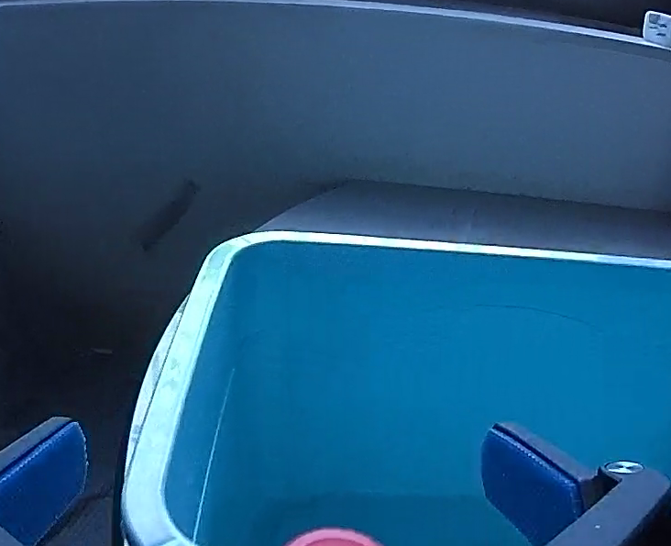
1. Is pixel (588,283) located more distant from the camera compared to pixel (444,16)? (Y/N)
N.
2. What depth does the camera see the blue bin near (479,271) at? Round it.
Approximately 38 cm.
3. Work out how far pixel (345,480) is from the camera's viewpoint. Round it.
Approximately 43 cm.
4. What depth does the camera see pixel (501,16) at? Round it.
Approximately 91 cm.
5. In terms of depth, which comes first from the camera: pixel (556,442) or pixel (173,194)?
Pixel (556,442).
